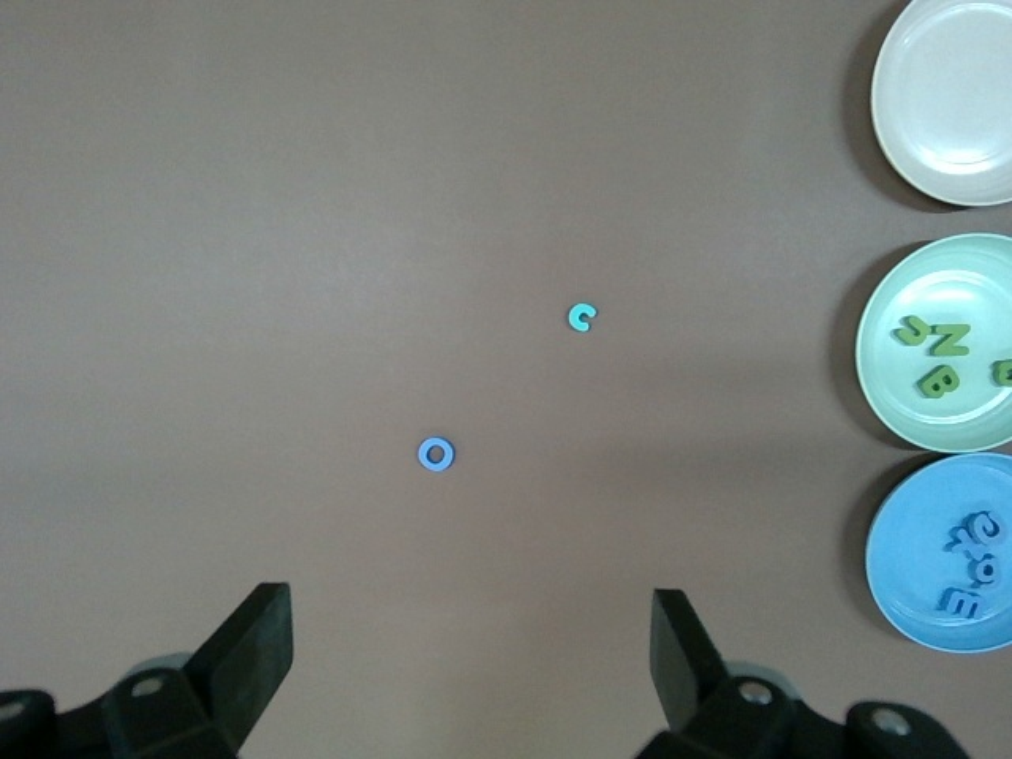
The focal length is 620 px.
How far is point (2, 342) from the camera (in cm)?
58.7
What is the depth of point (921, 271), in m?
0.556
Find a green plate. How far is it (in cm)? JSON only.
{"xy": [936, 323], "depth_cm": 56.6}
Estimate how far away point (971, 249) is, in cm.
54.6
